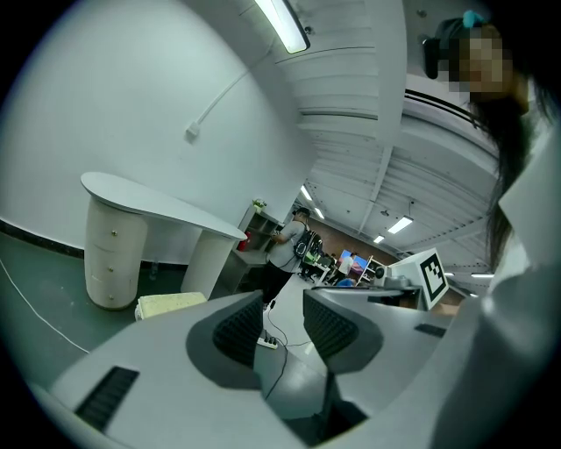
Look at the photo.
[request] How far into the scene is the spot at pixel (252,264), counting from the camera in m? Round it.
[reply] 1.4
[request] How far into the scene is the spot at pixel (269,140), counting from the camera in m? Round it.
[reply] 1.3
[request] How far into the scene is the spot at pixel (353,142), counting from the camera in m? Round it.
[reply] 1.4
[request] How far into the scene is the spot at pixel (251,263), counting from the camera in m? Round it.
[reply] 1.4
